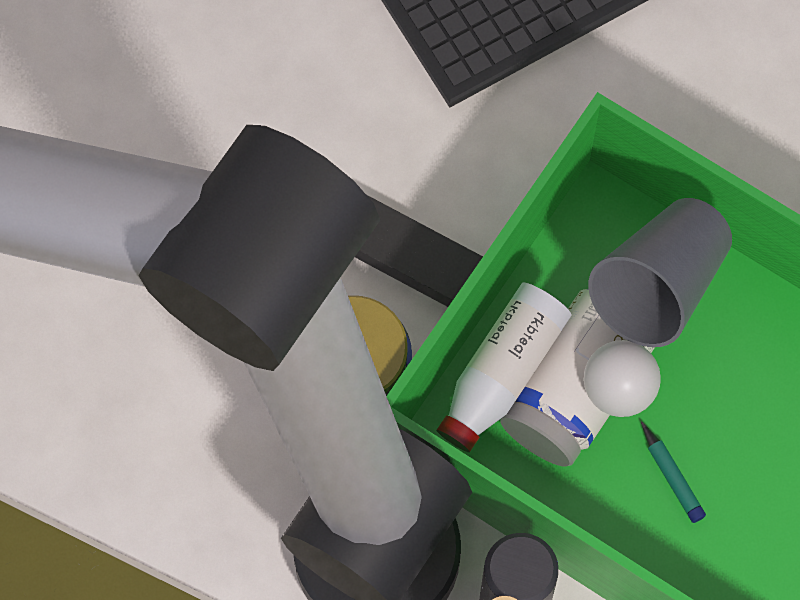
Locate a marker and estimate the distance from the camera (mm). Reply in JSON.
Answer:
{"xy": [673, 476], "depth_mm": 2154}

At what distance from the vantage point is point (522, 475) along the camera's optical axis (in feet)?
7.107

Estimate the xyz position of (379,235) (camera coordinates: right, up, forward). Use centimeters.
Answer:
(-1.6, 5.0, 220.6)

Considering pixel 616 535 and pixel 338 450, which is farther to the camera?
pixel 616 535

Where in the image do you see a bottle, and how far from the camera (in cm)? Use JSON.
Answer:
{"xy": [503, 364], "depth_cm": 209.9}

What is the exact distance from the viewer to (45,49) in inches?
89.74

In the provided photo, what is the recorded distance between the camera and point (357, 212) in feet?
5.227

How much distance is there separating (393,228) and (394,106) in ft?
0.375

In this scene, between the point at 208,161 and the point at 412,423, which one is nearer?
the point at 412,423

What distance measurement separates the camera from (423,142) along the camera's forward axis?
7.400 feet

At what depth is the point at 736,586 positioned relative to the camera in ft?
7.019

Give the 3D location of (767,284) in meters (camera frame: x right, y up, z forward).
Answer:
(0.288, 0.012, 2.216)

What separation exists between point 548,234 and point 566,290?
1.90 inches

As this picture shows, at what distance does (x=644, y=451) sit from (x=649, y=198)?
0.207 metres

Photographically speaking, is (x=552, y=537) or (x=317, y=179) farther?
(x=552, y=537)

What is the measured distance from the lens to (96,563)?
2783 millimetres

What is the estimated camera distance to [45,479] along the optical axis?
7.107ft

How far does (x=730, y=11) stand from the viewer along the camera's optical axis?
2293mm

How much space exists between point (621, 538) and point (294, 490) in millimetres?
252
